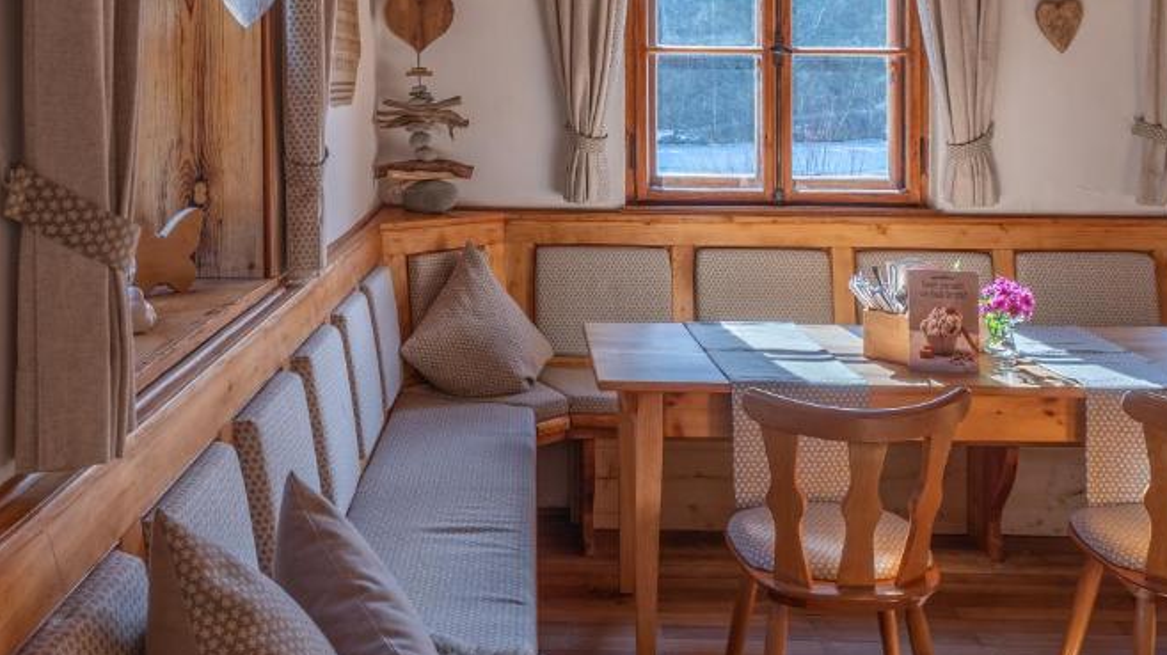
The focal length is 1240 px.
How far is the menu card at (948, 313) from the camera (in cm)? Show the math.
Opposite edges: (943, 268), (943, 374)
True span ≈ 27.1 cm
Apparent span = 374 - 268 = 106 px
Depth = focal length × true span / apparent span = 1240 × 27.1 / 106 = 317.0 cm
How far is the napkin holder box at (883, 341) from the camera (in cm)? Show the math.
Opposite edges: (886, 310), (886, 363)
True span ≈ 13.9 cm
Apparent span = 363 - 310 = 53 px
Depth = focal length × true span / apparent span = 1240 × 13.9 / 53 = 325.2 cm
